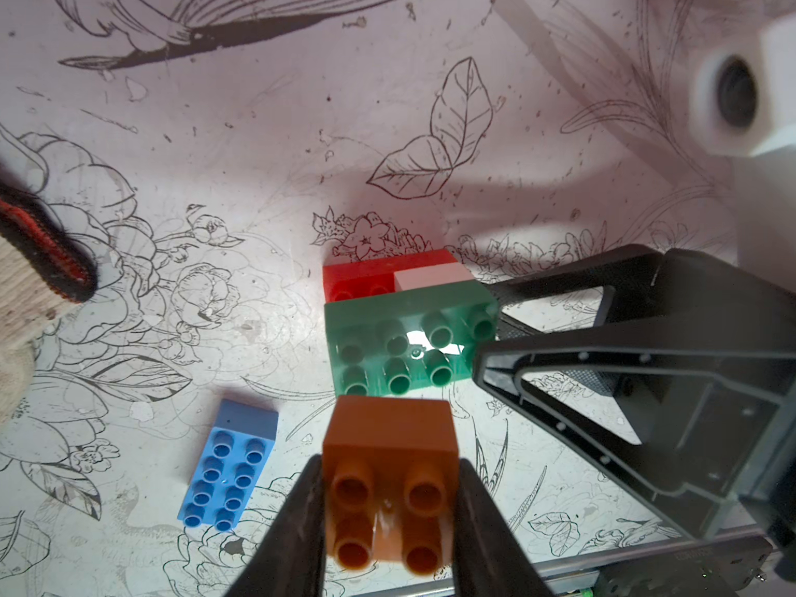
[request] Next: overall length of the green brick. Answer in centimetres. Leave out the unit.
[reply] 6.2
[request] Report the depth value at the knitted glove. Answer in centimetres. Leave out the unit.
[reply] 13.9
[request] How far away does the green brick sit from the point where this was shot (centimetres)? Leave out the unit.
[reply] 12.3
